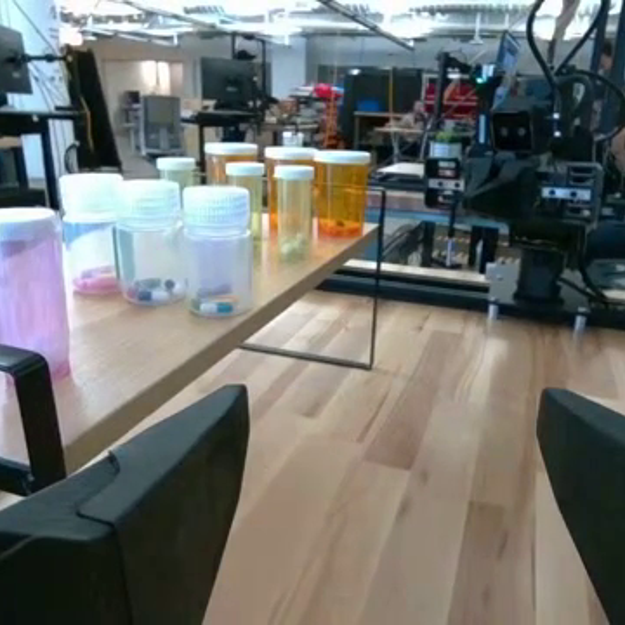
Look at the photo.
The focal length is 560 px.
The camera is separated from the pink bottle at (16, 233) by 18.8 cm.
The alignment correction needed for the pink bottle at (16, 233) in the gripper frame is 12.4 cm left and 1.8 cm up.
